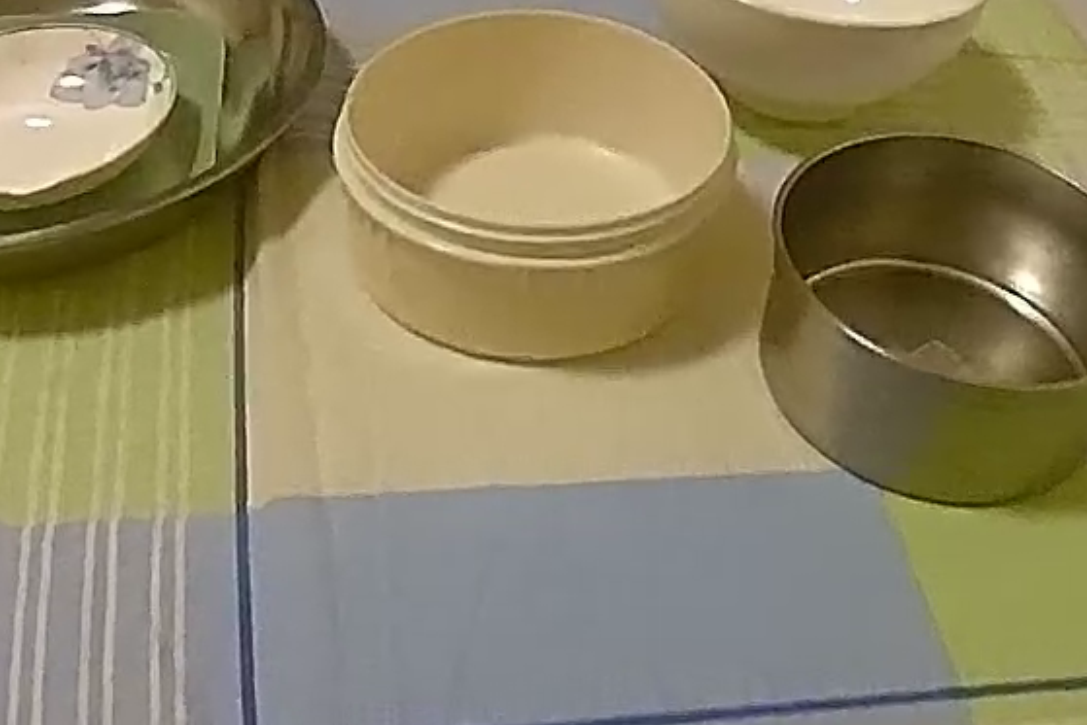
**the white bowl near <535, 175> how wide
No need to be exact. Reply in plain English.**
110 millimetres or so.

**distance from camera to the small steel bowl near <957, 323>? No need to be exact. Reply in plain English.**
Approximately 447 millimetres.

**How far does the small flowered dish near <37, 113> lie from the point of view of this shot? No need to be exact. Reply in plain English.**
Close to 472 millimetres.

